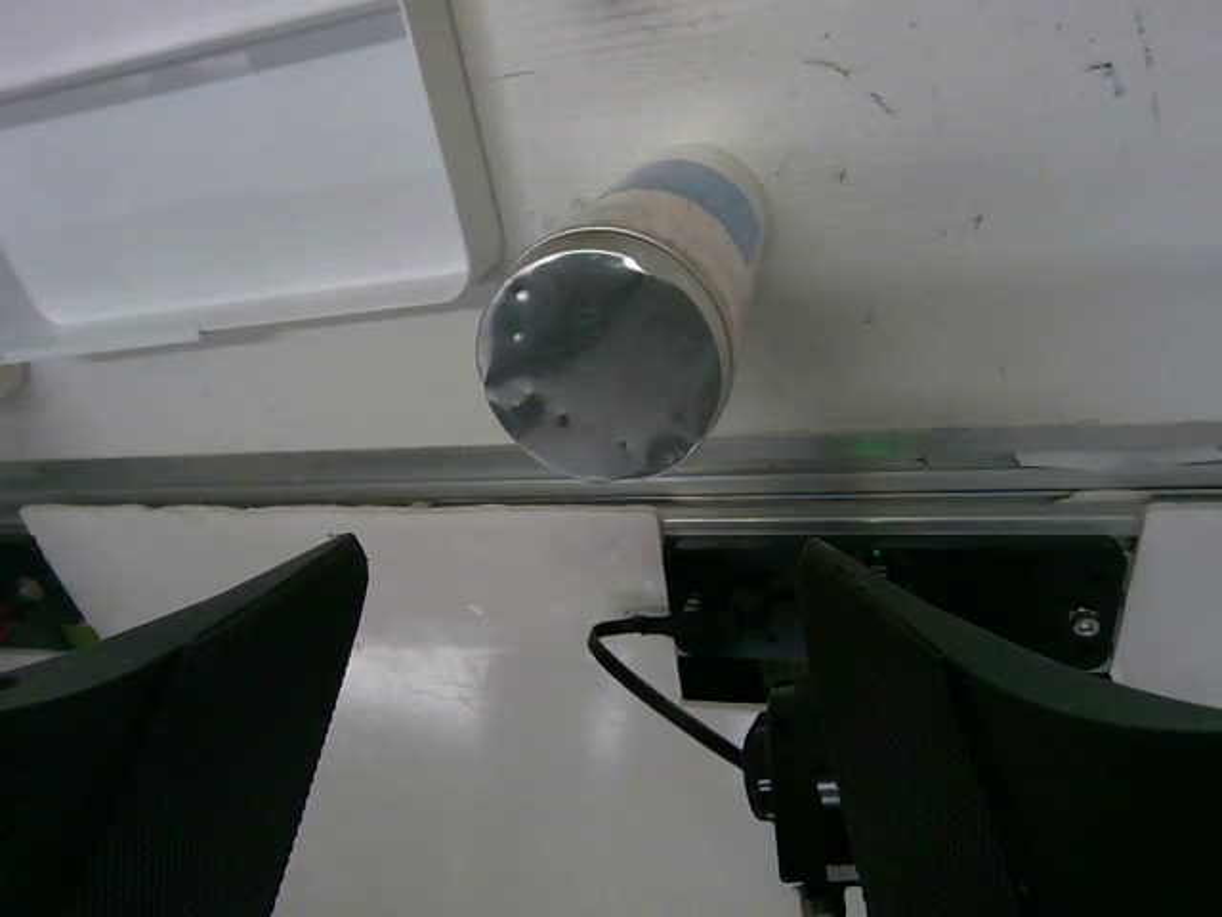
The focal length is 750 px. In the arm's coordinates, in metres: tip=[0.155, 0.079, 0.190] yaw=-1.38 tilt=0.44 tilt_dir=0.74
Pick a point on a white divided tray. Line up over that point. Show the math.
White divided tray: at (222, 163)
Spot straight below the gripper: (618, 473)
Offset right in the picture: about -0.209 m
Offset up in the picture: about 0.045 m
Picture right, in the arm's axes = (cos(yaw), sin(yaw)) = (cos(-1.38), sin(-1.38)) = (0.190, -0.982)
Picture up, in the arm's axes = (-sin(yaw), cos(yaw)) = (0.982, 0.190)
Move = offset right * picture right + offset up * picture up = -0.209 * (0.190, -0.982) + 0.045 * (0.982, 0.190) = (0.004, 0.214) m
Goal = tip + move = (0.155, 0.079) + (0.004, 0.214) = (0.159, 0.293) m
Length of the move = sqrt(0.004^2 + 0.214^2) = 0.214 m
Already lined up (within 0.02 m)? 0.214 >= 0.02, so no
